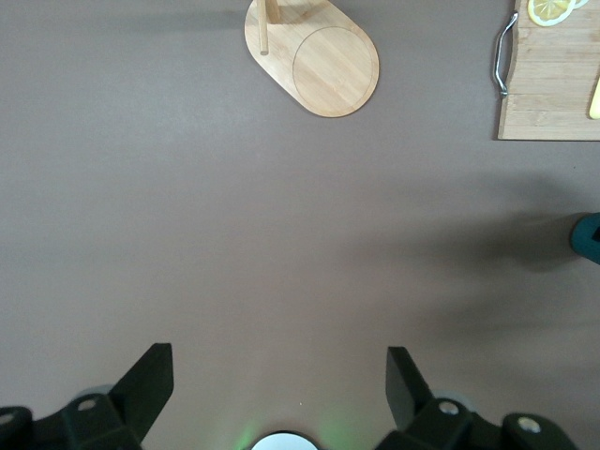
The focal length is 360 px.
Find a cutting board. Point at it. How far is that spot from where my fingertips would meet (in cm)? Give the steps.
Where the fingertips would meet: pixel (280, 366), depth ≈ 16.4 cm
Cutting board: pixel (555, 60), depth ≈ 52.0 cm
Ahead = object depth - fingertip depth = 52.0 - 16.4 = 35.6 cm
Right of the fingertips ≈ 37.5 cm
Down from the fingertips ≈ -30.6 cm
Total distance = sqrt(ahead^2 + right^2 + down^2) = sqrt(35.6^2 + 37.5^2 + (-30.6)^2) = 60.1 cm
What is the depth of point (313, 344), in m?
0.647
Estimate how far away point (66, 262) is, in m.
0.625
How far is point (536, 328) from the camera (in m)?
0.630
